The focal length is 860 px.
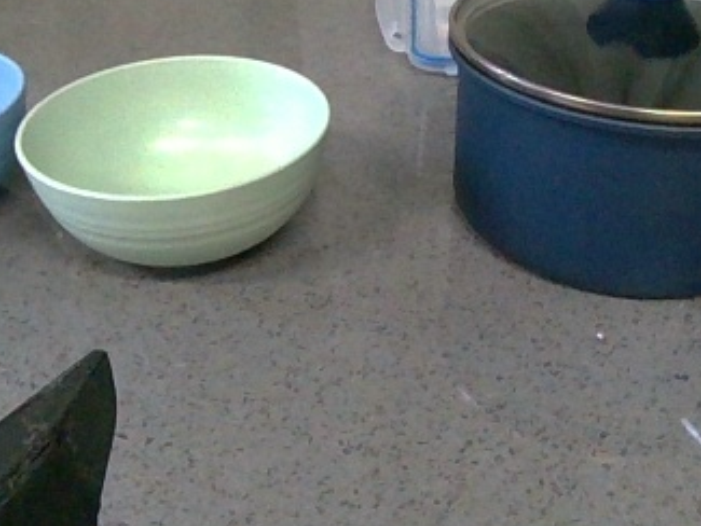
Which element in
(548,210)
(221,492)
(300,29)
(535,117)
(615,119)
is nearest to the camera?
(221,492)

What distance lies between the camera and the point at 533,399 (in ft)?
1.01

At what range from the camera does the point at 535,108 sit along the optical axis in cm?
31.8

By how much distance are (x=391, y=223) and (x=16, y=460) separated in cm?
32.6

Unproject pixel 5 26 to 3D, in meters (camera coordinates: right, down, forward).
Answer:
(-0.255, -0.175, 0.628)

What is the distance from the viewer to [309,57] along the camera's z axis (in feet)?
1.86

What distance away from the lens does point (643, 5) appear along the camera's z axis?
34.6cm

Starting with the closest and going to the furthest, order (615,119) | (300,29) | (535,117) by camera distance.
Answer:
(615,119) → (535,117) → (300,29)

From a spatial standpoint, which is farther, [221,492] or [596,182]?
[596,182]

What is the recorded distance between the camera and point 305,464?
288mm

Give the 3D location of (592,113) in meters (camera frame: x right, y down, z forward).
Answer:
(0.087, -0.054, 0.304)

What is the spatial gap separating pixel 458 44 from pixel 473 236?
0.293 feet

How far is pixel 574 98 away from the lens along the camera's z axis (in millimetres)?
306

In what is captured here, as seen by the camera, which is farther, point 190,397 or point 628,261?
point 628,261

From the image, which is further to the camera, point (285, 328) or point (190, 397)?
point (285, 328)

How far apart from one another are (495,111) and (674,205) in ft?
0.26

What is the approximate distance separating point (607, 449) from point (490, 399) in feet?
0.14

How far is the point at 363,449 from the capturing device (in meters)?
0.29

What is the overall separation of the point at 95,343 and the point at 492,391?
0.500 ft

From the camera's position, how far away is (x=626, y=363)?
0.32 metres

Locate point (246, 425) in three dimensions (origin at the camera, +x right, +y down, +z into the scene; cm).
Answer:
(-3.5, 5.5, 30.3)

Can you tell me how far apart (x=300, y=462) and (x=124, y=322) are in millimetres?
104

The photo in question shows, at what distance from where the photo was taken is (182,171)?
0.42 metres
